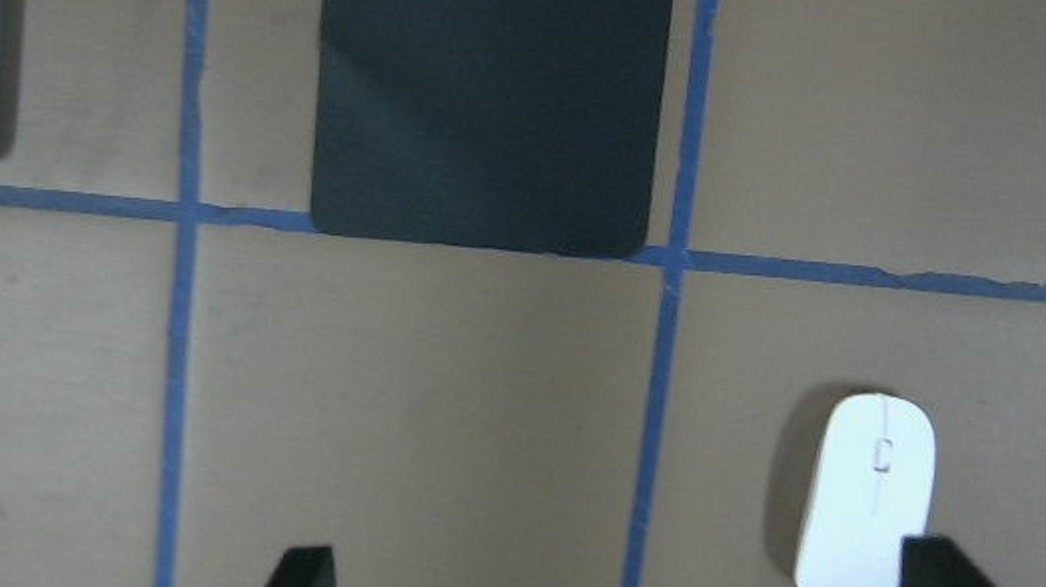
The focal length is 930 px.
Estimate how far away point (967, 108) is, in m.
0.453
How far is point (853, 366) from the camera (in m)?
0.471
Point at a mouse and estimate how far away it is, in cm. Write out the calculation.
Position in the image: (879, 452)
Edges: (811, 488), (926, 515)
Apparent span = sqrt((926 - 811)^2 + (515 - 488)^2) = 118 px
Physical span ≈ 6.1 cm
Distance = focal length * physical span / apparent span = 930 * 6.1 / 118 = 48.1 cm
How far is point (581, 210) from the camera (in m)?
0.452
